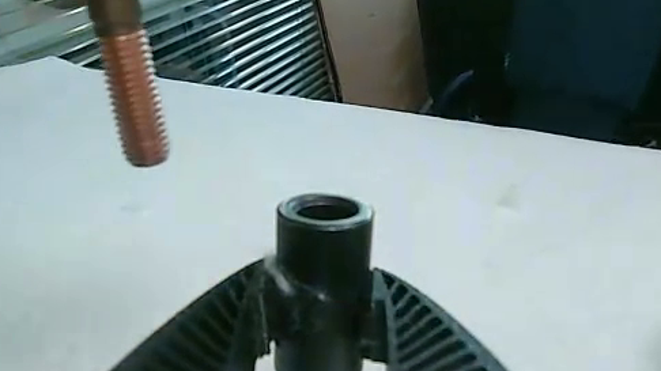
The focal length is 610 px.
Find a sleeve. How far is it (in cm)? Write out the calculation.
Pixel: (324, 277)
Opposite edges: (264, 292), (371, 292)
Size in pixels = 371 - 264 = 107 px
True size ≈ 2.3 cm
Distance = focal length · true size / size in pixels = 610 · 2.3 / 107 = 13.1 cm
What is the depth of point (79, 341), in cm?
30.3
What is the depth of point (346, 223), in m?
0.13
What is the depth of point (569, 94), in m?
0.45
